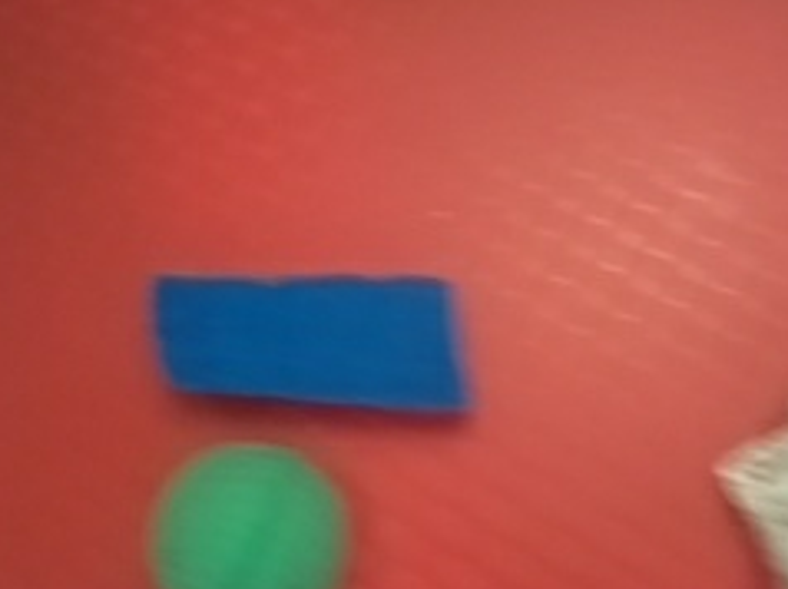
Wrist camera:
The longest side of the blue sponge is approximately 6.8 cm.
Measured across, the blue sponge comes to 2.8 cm.
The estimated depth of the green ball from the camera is 21.3 cm.
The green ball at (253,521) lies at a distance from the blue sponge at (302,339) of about 5.0 cm.
